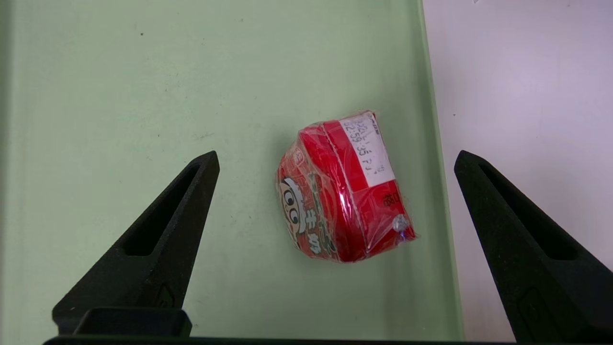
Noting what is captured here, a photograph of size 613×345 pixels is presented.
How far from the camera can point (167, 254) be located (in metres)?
0.077

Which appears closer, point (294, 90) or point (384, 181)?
point (384, 181)

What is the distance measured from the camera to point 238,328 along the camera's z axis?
180mm

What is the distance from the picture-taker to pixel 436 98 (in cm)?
20.4

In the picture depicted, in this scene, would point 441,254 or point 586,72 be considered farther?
point 586,72

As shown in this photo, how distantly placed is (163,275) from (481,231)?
3.66 inches

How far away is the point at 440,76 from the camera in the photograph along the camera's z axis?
20.7 cm

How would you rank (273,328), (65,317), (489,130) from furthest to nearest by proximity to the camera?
(489,130) > (273,328) > (65,317)

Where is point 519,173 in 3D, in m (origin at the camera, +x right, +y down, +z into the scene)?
(0.138, -0.001, 0.202)

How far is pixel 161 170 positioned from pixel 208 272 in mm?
68

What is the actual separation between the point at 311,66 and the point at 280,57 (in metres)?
0.021

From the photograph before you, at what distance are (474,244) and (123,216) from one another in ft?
0.709

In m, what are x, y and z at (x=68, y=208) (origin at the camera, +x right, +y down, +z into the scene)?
(-0.144, 0.020, 0.184)

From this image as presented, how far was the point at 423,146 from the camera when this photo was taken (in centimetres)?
19.8

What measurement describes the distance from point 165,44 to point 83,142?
0.080 metres

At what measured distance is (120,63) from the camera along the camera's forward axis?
196 millimetres

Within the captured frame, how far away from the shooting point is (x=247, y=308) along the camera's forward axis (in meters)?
0.182

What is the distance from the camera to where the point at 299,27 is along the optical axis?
20.5 centimetres

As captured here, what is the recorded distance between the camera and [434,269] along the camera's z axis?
0.189 meters

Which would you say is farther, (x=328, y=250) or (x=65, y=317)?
(x=328, y=250)

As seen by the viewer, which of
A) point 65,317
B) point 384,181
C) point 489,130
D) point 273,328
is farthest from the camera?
point 489,130

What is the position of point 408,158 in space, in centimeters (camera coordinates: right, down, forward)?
(6.3, -1.0, 19.7)

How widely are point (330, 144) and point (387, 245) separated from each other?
3.8cm
